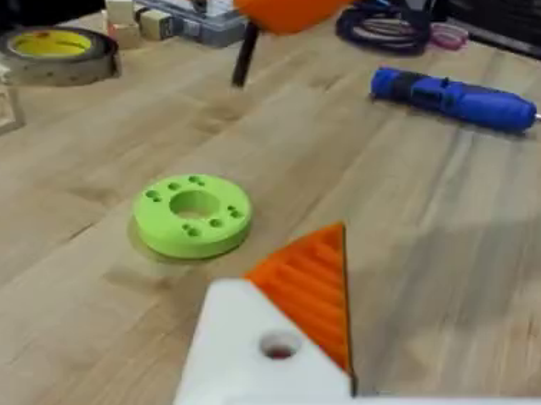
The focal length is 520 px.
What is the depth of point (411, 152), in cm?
57.3
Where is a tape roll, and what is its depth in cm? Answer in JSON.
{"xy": [56, 56], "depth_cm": 55.0}
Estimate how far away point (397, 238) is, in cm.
45.0
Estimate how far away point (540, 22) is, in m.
1.60
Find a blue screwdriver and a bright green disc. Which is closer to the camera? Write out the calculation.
Blue screwdriver: at (485, 106), depth ≈ 62.6 cm
Bright green disc: at (192, 211), depth ≈ 42.7 cm
Compare the depths: 42.7 < 62.6
Answer: bright green disc
